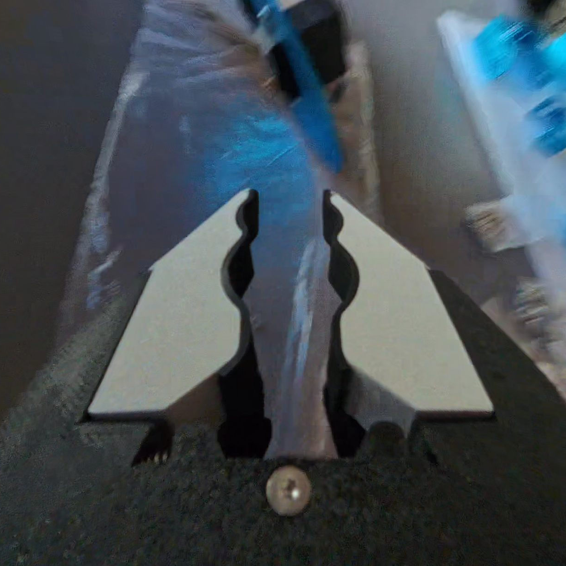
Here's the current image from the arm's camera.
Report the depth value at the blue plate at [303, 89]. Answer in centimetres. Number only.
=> 18.0
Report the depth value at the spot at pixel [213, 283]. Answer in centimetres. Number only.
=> 9.1
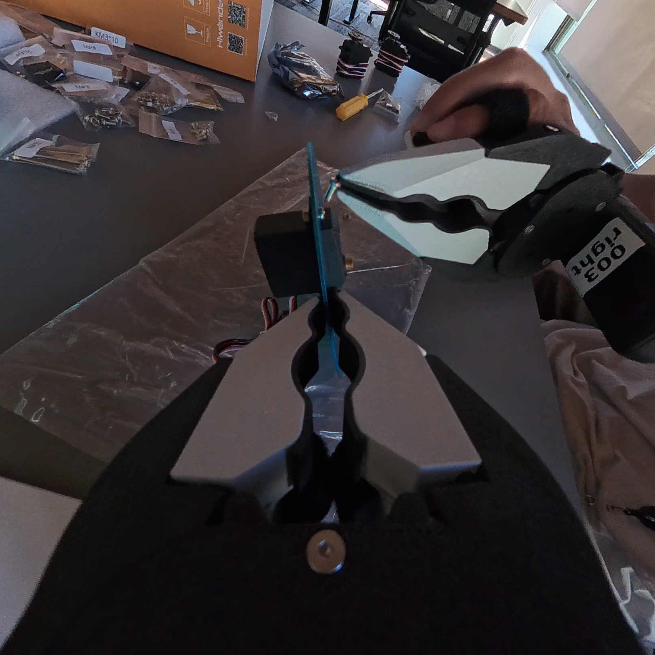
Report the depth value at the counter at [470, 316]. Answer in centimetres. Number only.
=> 27.7
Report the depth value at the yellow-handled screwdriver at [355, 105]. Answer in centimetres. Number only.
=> 40.3
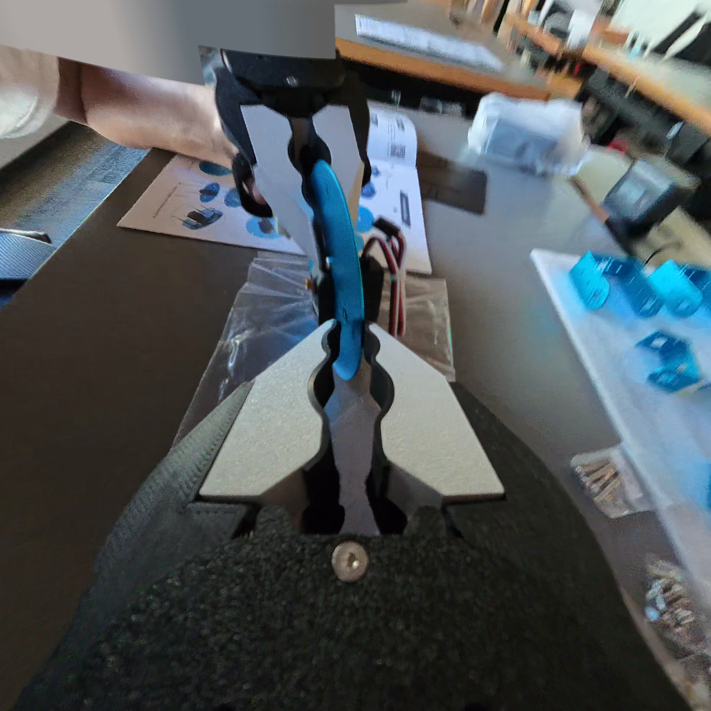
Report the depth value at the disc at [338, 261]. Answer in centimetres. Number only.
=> 15.4
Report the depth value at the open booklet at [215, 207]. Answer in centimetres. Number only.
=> 29.8
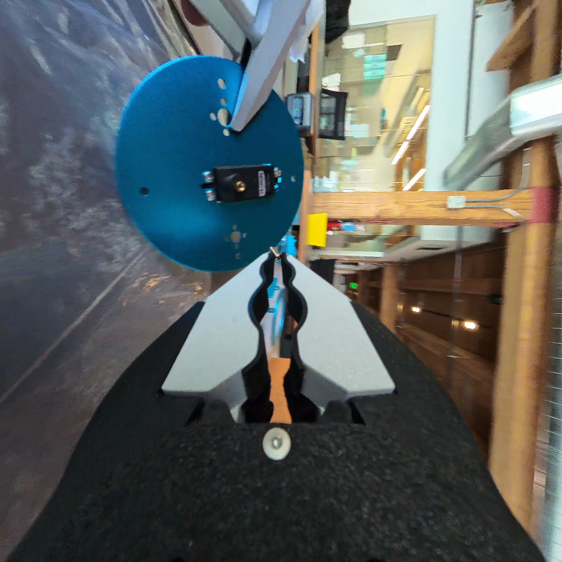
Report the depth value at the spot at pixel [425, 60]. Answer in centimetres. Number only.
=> 383.4
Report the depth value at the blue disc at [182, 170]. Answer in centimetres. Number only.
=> 12.8
